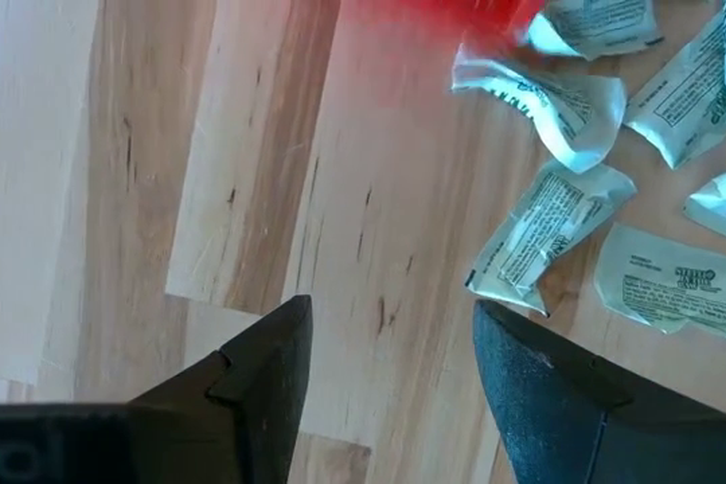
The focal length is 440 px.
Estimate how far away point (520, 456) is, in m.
0.09
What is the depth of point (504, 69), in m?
0.15
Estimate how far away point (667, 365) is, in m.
0.15
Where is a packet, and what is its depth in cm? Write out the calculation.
Location: (671, 284)
Edges: (674, 331), (698, 248)
Size in the image = √((698 - 674)² + (331 - 248)²) = 86 px
Real size ≈ 2.9 cm
Distance = focal length × real size / size in the image = 440 × 2.9 / 86 = 14.8 cm
